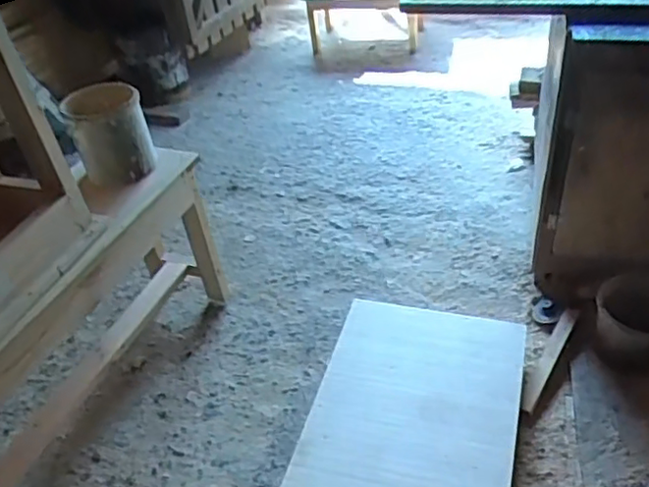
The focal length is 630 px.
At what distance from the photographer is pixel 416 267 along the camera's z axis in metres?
2.012

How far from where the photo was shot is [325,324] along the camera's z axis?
1.844 meters

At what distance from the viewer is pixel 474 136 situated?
2679 millimetres

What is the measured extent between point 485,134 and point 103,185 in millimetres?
1652

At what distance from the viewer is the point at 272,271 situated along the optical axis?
2.073 meters

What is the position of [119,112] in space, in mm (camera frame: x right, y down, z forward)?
(-507, -325, 1601)

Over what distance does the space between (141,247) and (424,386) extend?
0.959 metres

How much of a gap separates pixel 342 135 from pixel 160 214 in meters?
1.220

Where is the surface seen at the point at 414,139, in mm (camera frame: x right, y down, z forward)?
(391, -448, 2710)

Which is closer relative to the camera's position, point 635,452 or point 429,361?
point 635,452

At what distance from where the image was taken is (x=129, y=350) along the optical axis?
1773 mm

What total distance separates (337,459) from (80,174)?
0.983m

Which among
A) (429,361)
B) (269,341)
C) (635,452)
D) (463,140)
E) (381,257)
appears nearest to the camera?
(635,452)

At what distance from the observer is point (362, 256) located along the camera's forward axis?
2.089 m

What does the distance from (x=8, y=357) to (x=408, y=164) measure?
1673 millimetres

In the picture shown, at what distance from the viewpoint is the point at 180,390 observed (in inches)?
67.96

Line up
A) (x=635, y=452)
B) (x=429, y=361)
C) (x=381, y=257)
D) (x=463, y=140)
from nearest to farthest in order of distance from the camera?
(x=635, y=452) → (x=429, y=361) → (x=381, y=257) → (x=463, y=140)

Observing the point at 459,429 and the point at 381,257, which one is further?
the point at 381,257

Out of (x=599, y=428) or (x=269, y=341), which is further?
(x=269, y=341)

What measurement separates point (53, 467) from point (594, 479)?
4.172 ft

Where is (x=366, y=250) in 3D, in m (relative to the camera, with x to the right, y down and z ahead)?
(0.142, 0.025, 2.107)

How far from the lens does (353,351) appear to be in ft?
5.404

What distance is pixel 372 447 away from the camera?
4.714 feet
